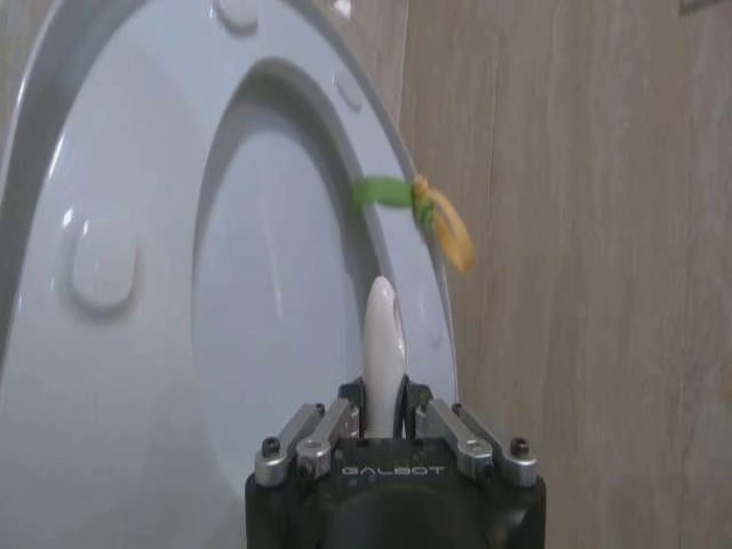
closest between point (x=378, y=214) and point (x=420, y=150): Point (x=378, y=214)
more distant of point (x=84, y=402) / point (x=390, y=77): Point (x=390, y=77)
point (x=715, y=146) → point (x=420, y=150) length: 52.4 cm
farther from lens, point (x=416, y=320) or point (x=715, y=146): Point (x=715, y=146)
